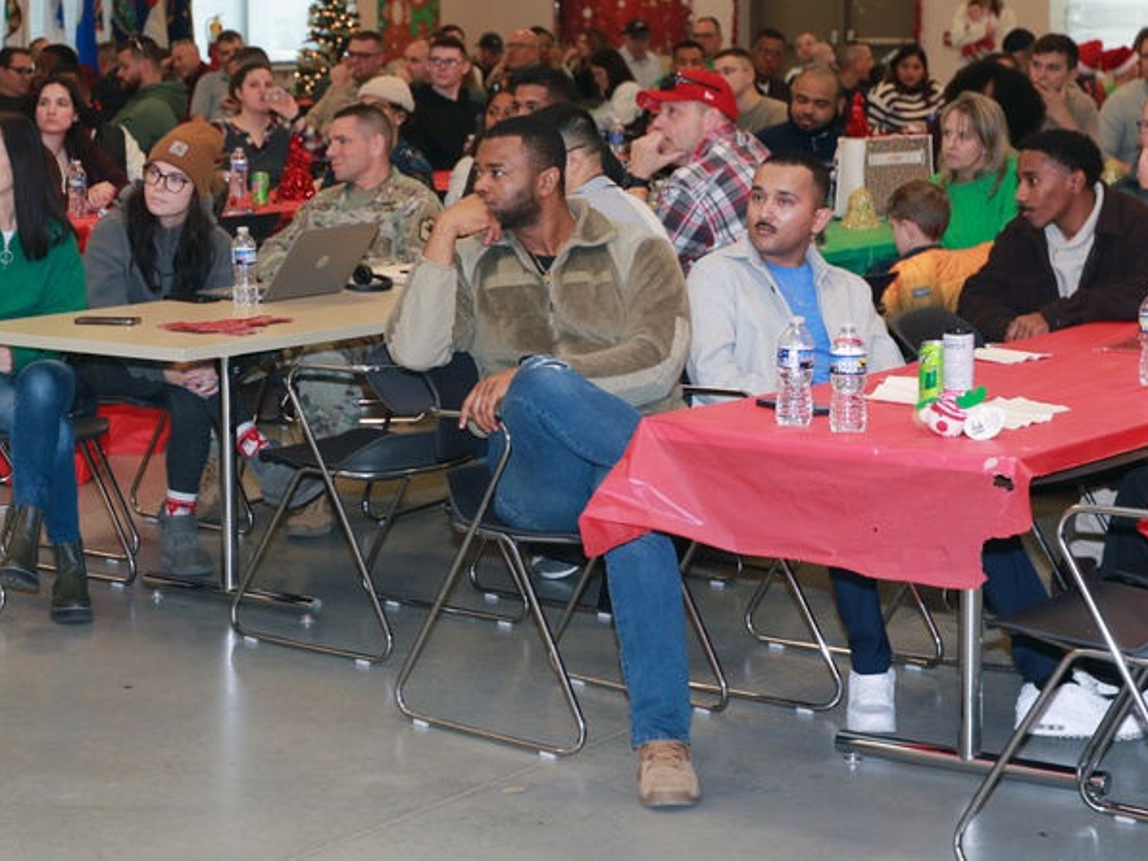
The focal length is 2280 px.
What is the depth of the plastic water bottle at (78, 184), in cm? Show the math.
Edge pixels: (77, 159), (77, 217)
Real size ≈ 21.3 cm
Size in pixels = 217 - 159 = 58 px
Depth = focal length × real size / size in pixels = 2280 × 21.3 / 58 = 837.3 cm
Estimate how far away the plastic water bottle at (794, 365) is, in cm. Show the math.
Edge pixels: (796, 316), (795, 427)
Real size ≈ 20.3 cm
Size in pixels = √((796 - 795)² + (427 - 316)²) = 111 px
Depth = focal length × real size / size in pixels = 2280 × 20.3 / 111 = 417.0 cm
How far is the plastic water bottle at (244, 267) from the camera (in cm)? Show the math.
Edge pixels: (244, 226), (246, 308)
Real size ≈ 21.6 cm
Size in pixels = √((246 - 244)² + (308 - 226)²) = 82 px
Depth = focal length × real size / size in pixels = 2280 × 21.6 / 82 = 600.6 cm
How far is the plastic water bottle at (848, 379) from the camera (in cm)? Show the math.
Edge pixels: (849, 326), (848, 432)
Real size ≈ 19.0 cm
Size in pixels = √((849 - 848)² + (432 - 326)²) = 106 px
Depth = focal length × real size / size in pixels = 2280 × 19.0 / 106 = 408.7 cm
